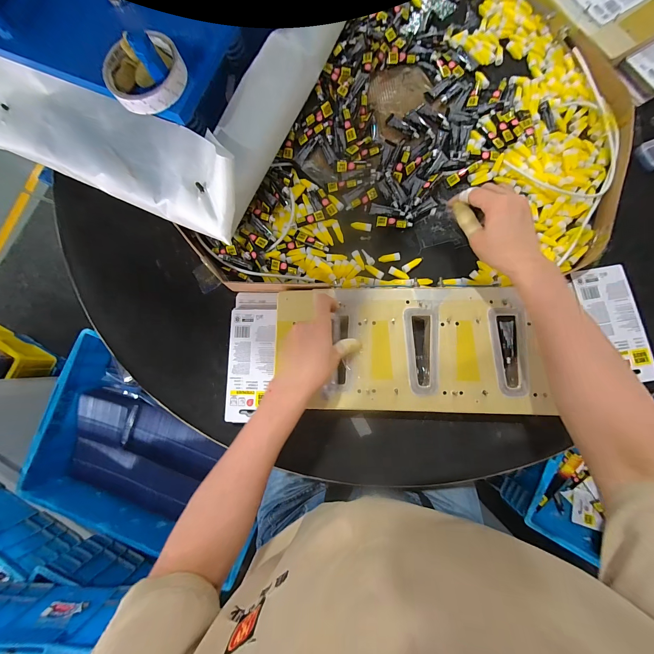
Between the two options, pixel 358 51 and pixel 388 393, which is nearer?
pixel 388 393

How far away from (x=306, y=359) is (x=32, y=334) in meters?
1.753

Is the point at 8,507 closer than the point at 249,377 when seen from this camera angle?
No

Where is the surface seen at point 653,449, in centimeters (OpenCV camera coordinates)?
(25.9, 9.7, 22.9)

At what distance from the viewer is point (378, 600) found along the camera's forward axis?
184mm

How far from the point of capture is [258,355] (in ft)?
1.364

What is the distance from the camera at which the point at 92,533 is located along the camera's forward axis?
0.602 metres

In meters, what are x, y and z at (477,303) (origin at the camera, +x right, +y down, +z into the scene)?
(0.201, -0.032, 0.385)

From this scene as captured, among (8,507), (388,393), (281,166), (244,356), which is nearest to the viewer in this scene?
(388,393)

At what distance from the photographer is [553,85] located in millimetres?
455

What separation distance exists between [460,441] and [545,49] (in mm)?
637

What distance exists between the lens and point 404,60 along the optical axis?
47.9 cm

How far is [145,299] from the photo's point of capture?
0.479 m

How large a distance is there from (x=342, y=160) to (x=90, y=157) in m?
0.377

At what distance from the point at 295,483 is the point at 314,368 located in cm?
26.3

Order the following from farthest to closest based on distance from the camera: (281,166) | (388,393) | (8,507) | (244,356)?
(8,507)
(281,166)
(244,356)
(388,393)

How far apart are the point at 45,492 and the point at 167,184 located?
0.732 metres

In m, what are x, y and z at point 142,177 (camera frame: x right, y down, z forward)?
(-0.262, -0.213, 0.412)

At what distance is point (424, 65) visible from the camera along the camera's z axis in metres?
0.477

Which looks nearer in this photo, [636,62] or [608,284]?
[608,284]

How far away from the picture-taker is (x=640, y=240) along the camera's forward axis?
431mm

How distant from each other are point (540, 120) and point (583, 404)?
0.441 m

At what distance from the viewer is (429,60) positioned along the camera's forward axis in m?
0.475
